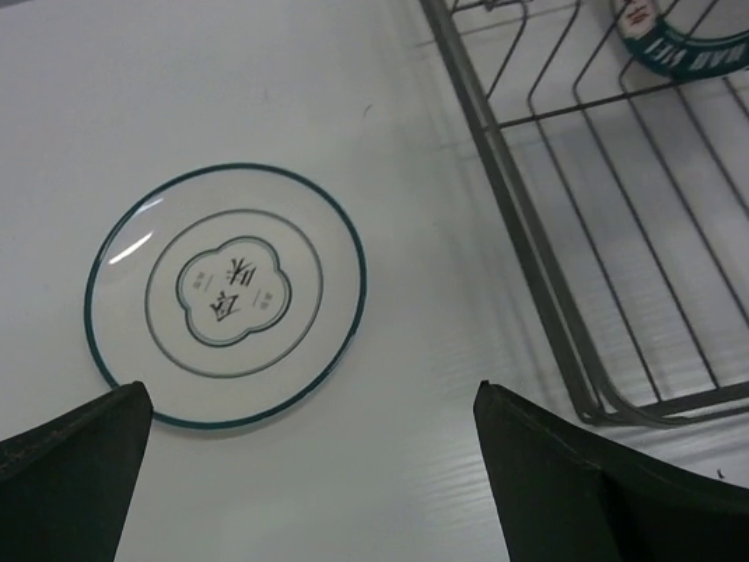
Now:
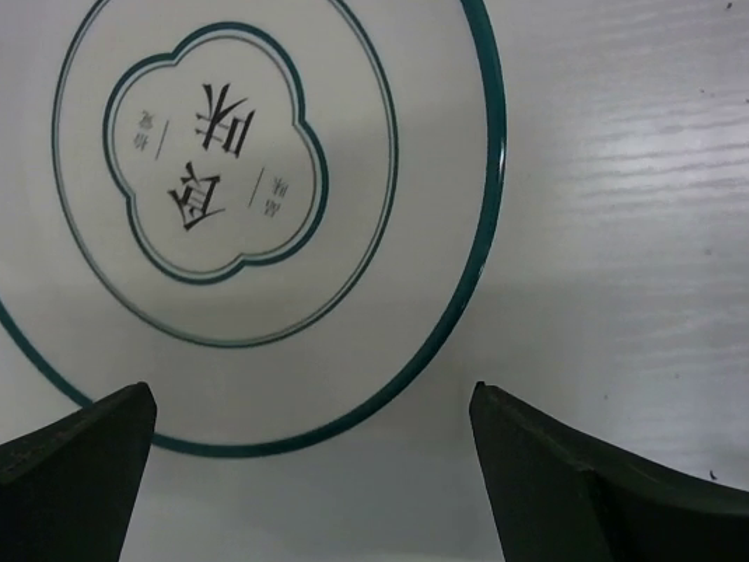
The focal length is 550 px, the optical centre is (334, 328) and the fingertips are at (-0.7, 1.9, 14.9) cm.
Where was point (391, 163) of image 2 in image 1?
[319, 284]
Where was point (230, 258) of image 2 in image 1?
[241, 331]
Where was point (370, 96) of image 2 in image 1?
[309, 258]
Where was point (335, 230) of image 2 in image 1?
[295, 312]
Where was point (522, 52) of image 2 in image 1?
[371, 243]
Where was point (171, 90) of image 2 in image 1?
[215, 262]
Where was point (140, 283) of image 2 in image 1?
[188, 351]
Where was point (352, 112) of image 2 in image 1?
[301, 265]
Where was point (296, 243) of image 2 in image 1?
[276, 320]
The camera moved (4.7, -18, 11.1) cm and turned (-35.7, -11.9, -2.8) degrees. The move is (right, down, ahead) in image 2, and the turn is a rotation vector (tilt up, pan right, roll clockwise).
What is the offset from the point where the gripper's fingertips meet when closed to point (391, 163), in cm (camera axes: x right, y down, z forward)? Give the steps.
Same point in image 1: (319, 284)
Lens distortion: small
Corrected for the turn = (319, 284) rotated by (35.7, 11.9, 2.8) degrees = (466, -143)
Shift in y = -143 - 163 = -306 px
Pixels from centre = -143 - 328 = -471 px
Depth = (focal length * move down - pixels from centre * move ahead) / shift = (550 * (-18) - (-471) * 11.1) / (-306) = (-9900 - (-5228.1)) / (-306) = -4671.9 / (-306) = 15.3 cm
Right of the camera = (x - centre x) * depth / focal length = (391 - 334) * 15.3 / 550 = 1.6 cm
Down from the camera = (y - centre y) * depth / focal length = (163 - 328) * 15.3 / 550 = -4.6 cm
Offset = (right, down, depth) - fingertips = (1.6, -4.6, 15.3) - (-0.7, 1.9, 14.9) = (2.3, -6.5, 0.4) cm
Between the fingers? no
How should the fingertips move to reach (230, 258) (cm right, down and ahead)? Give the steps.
Same point in image 1: (241, 331)
Lens distortion: small
Corrected for the turn = (241, 331) rotated by (35.7, 11.9, 2.8) degrees = (362, -64)
Shift in y = -64 - 258 = -322 px
Pixels from centre = -64 - 328 = -392 px
Depth = (focal length * move down - pixels from centre * move ahead) / shift = (550 * (-18) - (-392) * 11.1) / (-322) = (-9900 - (-4351.2)) / (-322) = -5548.8 / (-322) = 17.2 cm
Right of the camera = (x - centre x) * depth / focal length = (230 - 334) * 17.2 / 550 = -3.3 cm
Down from the camera = (y - centre y) * depth / focal length = (258 - 328) * 17.2 / 550 = -2.2 cm
Offset = (right, down, depth) - fingertips = (-3.3, -2.2, 17.2) - (-0.7, 1.9, 14.9) = (-2.6, -4.1, 2.3) cm
Between the fingers? no
